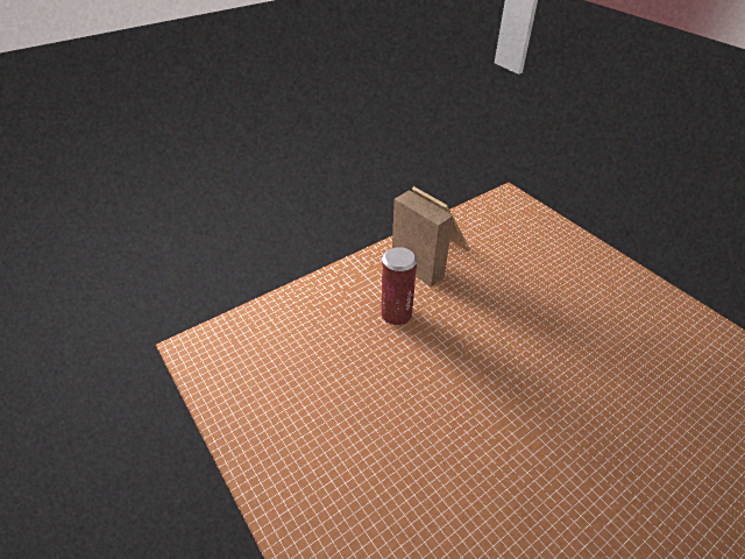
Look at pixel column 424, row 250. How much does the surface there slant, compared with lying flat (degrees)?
Approx. 90 degrees.
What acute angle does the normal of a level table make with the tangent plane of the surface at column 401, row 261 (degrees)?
Approx. 88 degrees.
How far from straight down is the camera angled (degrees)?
Approx. 46 degrees.
